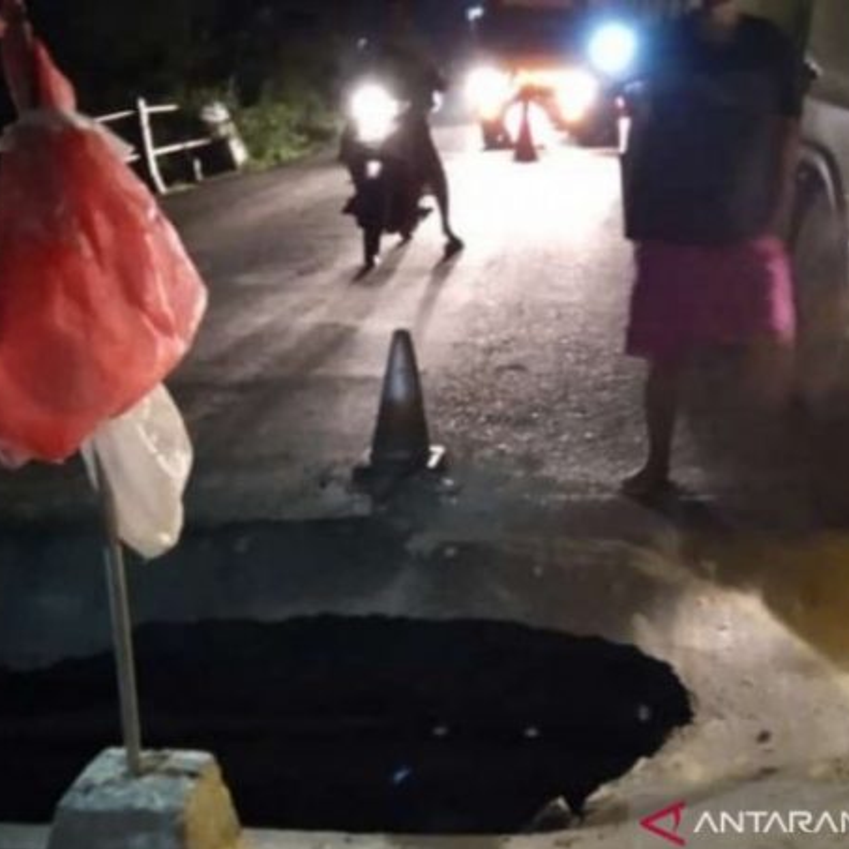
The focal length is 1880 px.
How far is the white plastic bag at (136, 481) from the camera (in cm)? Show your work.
Edge pixels: (107, 421), (175, 546)
Real size ≈ 29.7 cm
Size in the image = sqrt((175 - 107)^2 + (546 - 421)^2) = 142 px
Distance from the camera = focal length * real size / size in the image = 1880 * 29.7 / 142 = 393.2 cm
